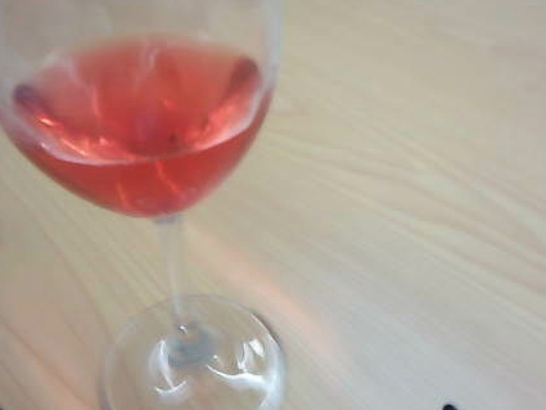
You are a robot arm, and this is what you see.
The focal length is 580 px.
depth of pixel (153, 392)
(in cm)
24.7 centimeters.
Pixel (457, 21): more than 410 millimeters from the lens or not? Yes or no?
Yes.
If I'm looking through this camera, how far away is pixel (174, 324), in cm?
27.4 centimeters.
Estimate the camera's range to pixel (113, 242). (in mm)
317 millimeters.
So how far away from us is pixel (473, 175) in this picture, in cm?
35.7 centimeters.
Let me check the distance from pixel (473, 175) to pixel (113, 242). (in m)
0.216 meters.
